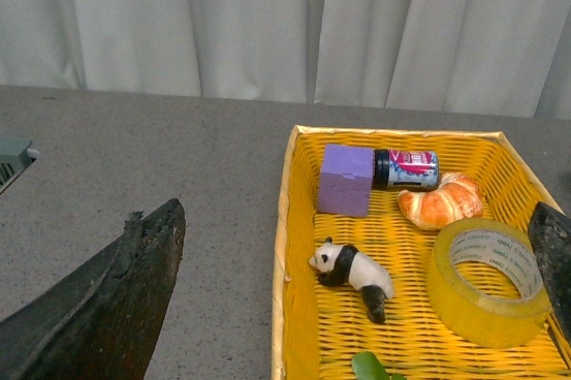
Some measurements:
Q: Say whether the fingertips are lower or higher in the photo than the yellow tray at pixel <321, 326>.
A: In the photo, the fingertips appear higher than the yellow tray at pixel <321, 326>.
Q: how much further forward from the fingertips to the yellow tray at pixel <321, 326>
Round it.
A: Something like 0.15 meters.
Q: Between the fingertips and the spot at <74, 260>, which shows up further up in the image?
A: The fingertips are further up in the image.
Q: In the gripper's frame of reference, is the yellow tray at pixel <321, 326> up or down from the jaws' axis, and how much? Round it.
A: The gripper should go 0.26 meters down.
